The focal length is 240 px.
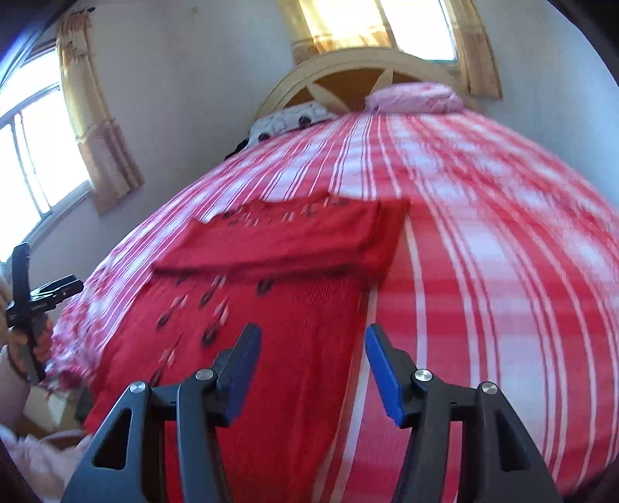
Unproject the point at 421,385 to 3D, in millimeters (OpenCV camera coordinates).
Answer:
(37, 40, 67)

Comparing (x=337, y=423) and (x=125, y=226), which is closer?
(x=337, y=423)

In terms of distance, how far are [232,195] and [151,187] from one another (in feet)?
4.494

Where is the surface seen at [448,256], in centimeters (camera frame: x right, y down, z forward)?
(13.6, -1.0, 21.0)

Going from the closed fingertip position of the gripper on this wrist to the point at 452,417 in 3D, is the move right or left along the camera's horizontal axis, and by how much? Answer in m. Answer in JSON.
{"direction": "right", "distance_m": 0.047}

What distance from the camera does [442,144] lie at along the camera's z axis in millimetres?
522

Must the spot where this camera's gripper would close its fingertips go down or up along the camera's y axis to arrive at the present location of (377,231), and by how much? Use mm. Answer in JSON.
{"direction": "up", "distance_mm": 74}

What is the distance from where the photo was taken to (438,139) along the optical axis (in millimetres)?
562

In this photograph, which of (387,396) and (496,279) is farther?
(496,279)

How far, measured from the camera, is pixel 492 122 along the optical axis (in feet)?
2.427

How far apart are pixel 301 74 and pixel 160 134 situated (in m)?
1.203

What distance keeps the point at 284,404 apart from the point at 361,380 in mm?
56

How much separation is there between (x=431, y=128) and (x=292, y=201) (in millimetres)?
675

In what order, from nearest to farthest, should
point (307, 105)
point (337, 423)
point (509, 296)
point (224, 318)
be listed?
point (337, 423), point (509, 296), point (224, 318), point (307, 105)

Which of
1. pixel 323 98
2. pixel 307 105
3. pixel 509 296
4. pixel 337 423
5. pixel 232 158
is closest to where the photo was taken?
pixel 337 423

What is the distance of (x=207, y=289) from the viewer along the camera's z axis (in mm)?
275

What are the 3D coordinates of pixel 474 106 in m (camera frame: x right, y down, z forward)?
(1.171, -1.153, 1.114)

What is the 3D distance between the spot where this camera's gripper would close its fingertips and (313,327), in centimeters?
5.6

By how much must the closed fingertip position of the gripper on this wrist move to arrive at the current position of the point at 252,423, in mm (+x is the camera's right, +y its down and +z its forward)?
(-44, 76, 12)

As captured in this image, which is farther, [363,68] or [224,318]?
[363,68]

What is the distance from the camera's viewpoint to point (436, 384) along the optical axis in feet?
0.219

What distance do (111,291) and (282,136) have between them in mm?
1185

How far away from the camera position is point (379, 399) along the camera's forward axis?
135 millimetres

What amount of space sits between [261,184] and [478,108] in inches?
67.81

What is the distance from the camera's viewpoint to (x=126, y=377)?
196 millimetres

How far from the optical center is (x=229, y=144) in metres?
1.928

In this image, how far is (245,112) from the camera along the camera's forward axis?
1708 millimetres
